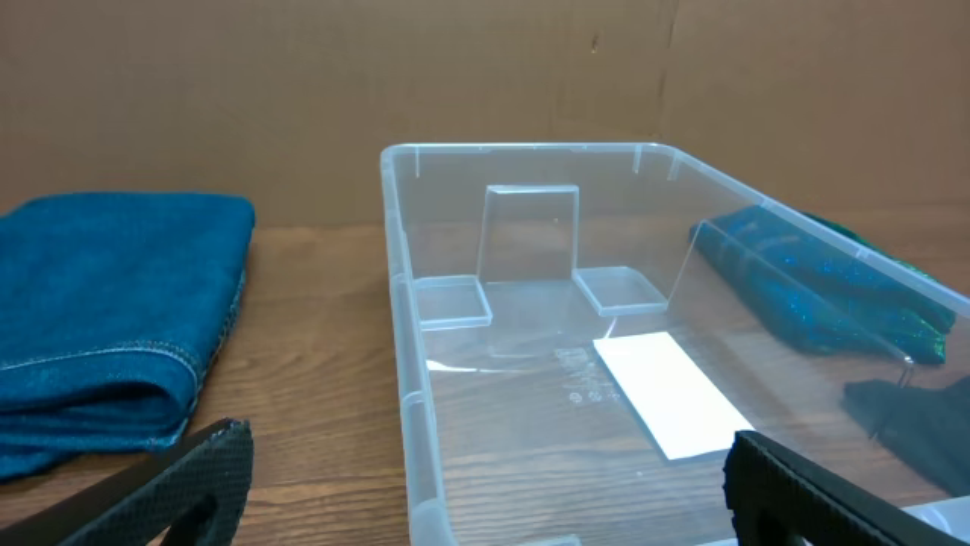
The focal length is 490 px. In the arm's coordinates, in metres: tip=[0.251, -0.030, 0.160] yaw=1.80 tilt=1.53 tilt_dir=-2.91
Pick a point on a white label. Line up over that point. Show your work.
White label: pixel (691, 419)
Going straight down, the gripper lands: below the picture
Error right in the picture: about 0.152 m
Error up in the picture: about 0.184 m
Picture right, in the arm's axes = (cos(yaw), sin(yaw)) = (cos(1.80), sin(1.80)) = (-0.227, 0.974)
Picture up, in the arm's axes = (-sin(yaw), cos(yaw)) = (-0.974, -0.227)
Move = error right * picture right + error up * picture up = 0.152 * (-0.227, 0.974) + 0.184 * (-0.974, -0.227) = (-0.214, 0.106) m
Goal = tip + move = (0.251, -0.030) + (-0.214, 0.106) = (0.037, 0.076) m
Distance to move = sqrt((-0.214)^2 + 0.106^2) = 0.239 m
Lined up before the move (within 0.02 m)? 0.239 >= 0.02, so no
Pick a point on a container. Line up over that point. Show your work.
Container: pixel (567, 244)
Going straight down, the gripper lands: below the picture
Error right in the picture: about 0.084 m
Error up in the picture: about 0.375 m
Picture right, in the arm's axes = (cos(yaw), sin(yaw)) = (cos(1.80), sin(1.80)) = (-0.227, 0.974)
Picture up, in the arm's axes = (-sin(yaw), cos(yaw)) = (-0.974, -0.227)
Move = error right * picture right + error up * picture up = 0.084 * (-0.227, 0.974) + 0.375 * (-0.974, -0.227) = (-0.384, -0.003) m
Goal = tip + move = (0.251, -0.030) + (-0.384, -0.003) = (-0.133, -0.033) m
Distance to move = sqrt((-0.384)^2 + (-0.003)^2) = 0.384 m
Lined up before the move (within 0.02 m)? 0.384 >= 0.02, so no
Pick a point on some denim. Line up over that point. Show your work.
Denim: pixel (123, 263)
Going straight down, the gripper lands: below the picture
Error right in the picture: about -0.282 m
Error up in the picture: about 0.272 m
Picture right, in the arm's axes = (cos(yaw), sin(yaw)) = (cos(1.80), sin(1.80)) = (-0.227, 0.974)
Picture up, in the arm's axes = (-sin(yaw), cos(yaw)) = (-0.974, -0.227)
Move = error right * picture right + error up * picture up = -0.282 * (-0.227, 0.974) + 0.272 * (-0.974, -0.227) = (-0.201, -0.336) m
Goal = tip + move = (0.251, -0.030) + (-0.201, -0.336) = (0.050, -0.366) m
Distance to move = sqrt((-0.201)^2 + (-0.336)^2) = 0.392 m
Lined up before the move (within 0.02 m)? 0.392 >= 0.02, so no
